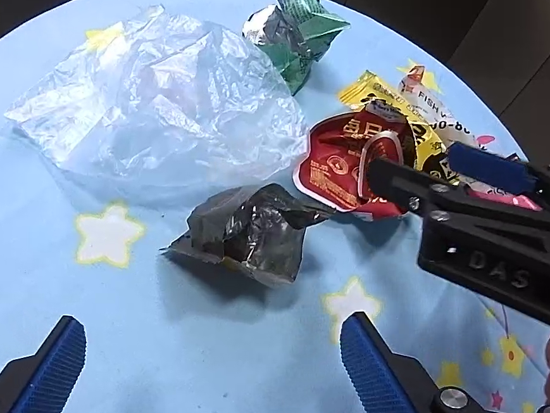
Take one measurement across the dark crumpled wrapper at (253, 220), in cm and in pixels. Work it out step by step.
Actual size: about 3.9 cm
Edges: (238, 270), (264, 186)
Apparent size = sqrt((264 - 238)^2 + (270 - 186)^2) = 88 px
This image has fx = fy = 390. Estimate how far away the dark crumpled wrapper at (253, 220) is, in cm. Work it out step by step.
Distance from the camera = focal length * actual size / apparent size = 390 * 3.9 / 88 = 17.3 cm
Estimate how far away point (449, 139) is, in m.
0.238
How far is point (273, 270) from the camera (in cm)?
17.4
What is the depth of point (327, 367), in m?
0.181
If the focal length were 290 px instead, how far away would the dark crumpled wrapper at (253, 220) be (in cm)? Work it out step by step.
Distance from the camera = focal length * actual size / apparent size = 290 * 3.9 / 88 = 12.9 cm
